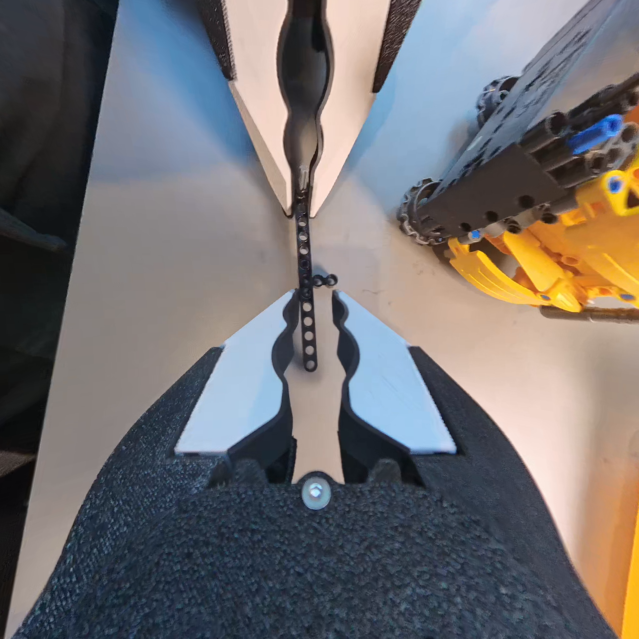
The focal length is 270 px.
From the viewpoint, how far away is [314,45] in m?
0.138

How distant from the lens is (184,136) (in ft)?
0.530

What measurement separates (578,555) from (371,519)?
0.248 m

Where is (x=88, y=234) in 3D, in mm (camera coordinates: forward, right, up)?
(153, -132, 49)

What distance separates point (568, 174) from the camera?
0.262 ft

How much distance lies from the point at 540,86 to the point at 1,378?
0.923 feet

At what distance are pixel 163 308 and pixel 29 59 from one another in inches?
4.99

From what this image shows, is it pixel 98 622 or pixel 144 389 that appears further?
pixel 144 389

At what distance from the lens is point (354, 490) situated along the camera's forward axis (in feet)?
0.171

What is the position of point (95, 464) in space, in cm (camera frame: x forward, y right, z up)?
(14.9, -12.4, -8.0)

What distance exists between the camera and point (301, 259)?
162mm

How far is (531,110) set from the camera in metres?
0.088

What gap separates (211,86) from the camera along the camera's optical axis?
16.4 cm

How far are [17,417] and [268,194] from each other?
21.2 cm

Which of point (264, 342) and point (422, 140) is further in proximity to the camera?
point (422, 140)

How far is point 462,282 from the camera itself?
17.9 cm

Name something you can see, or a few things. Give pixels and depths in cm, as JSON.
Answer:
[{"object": "beam", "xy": [304, 249], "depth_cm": 16.5}, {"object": "connector", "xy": [325, 281], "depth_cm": 16.2}]

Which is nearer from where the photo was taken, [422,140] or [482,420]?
[482,420]
